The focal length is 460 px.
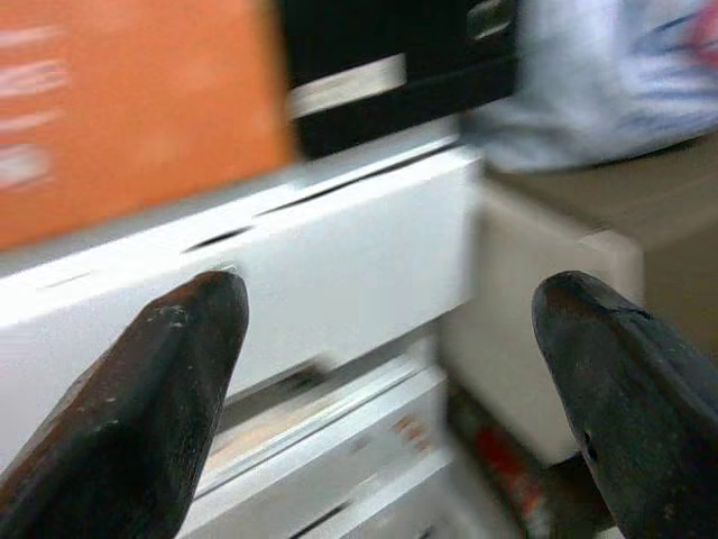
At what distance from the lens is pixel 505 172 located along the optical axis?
1.294 feet

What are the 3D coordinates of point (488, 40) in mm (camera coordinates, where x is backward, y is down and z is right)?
(-321, -163, 89)

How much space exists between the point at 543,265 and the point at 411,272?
107mm

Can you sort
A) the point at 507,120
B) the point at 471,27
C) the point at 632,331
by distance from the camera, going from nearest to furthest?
the point at 632,331 < the point at 471,27 < the point at 507,120

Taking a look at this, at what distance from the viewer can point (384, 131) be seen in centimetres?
31.5

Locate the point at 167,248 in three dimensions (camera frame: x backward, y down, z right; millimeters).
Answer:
(-273, -13, -117)

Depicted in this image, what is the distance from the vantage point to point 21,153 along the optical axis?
0.710 ft

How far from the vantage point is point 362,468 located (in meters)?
0.511

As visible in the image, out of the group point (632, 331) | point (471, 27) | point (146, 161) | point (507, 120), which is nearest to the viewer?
point (632, 331)

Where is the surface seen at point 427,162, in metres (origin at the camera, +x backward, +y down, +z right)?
(-0.355, -0.085, 0.050)

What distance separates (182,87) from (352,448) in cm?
38.8

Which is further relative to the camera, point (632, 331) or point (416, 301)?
point (416, 301)

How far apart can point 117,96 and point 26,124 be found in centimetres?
4.2

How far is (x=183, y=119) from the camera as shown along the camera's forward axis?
244 millimetres

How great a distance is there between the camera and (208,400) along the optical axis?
0.078 meters

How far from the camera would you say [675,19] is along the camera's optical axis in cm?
34.1

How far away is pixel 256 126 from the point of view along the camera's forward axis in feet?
0.872

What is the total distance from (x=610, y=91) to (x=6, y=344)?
1.435ft

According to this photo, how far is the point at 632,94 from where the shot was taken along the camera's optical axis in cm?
35.8

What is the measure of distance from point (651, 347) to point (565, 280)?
27mm

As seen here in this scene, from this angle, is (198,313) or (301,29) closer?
(198,313)

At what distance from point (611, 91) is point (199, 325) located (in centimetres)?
38.7

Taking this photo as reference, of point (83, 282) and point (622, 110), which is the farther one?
point (622, 110)
